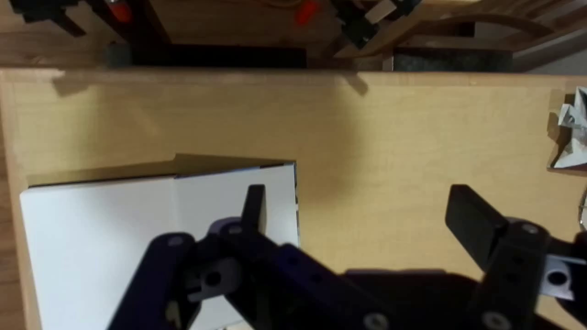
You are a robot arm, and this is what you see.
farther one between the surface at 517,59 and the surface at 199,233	The surface at 517,59.
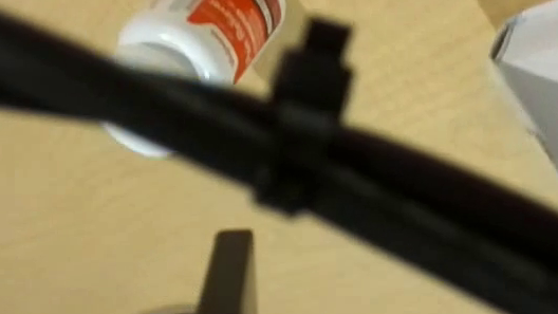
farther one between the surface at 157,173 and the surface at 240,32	The surface at 157,173.
